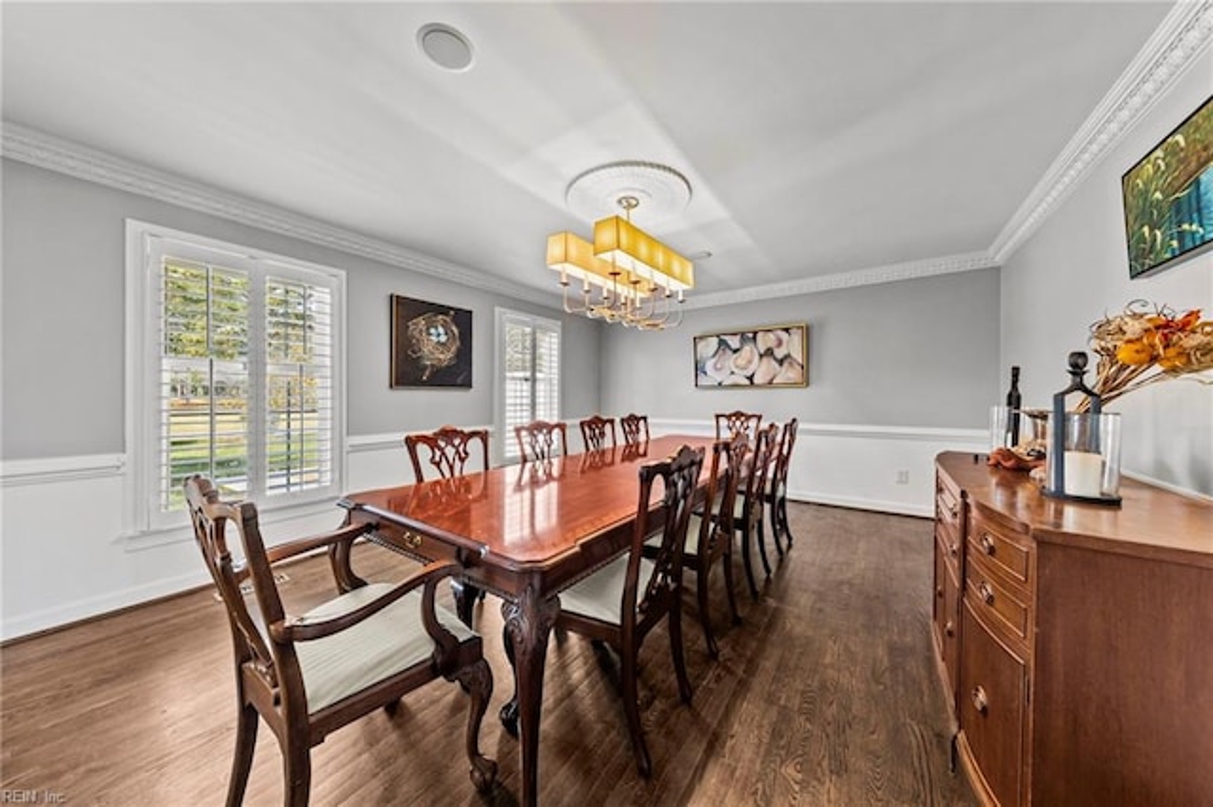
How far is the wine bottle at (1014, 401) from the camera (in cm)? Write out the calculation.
Edge pixels: (1015, 365), (1011, 446)
Real span ≈ 37.5 cm
Span in pixels = √((1015 − 1011)² + (446 − 365)²) = 81 px
Focal length ≈ 430 px
Distance = focal length × real span ÷ span in pixels = 430 × 37.5 ÷ 81 = 199.1 cm
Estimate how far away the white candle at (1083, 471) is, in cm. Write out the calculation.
Edge pixels: (1083, 451), (1083, 497)
Real span ≈ 12.9 cm
Span in pixels = 497 − 451 = 46 px
Distance = focal length × real span ÷ span in pixels = 430 × 12.9 ÷ 46 = 120.6 cm
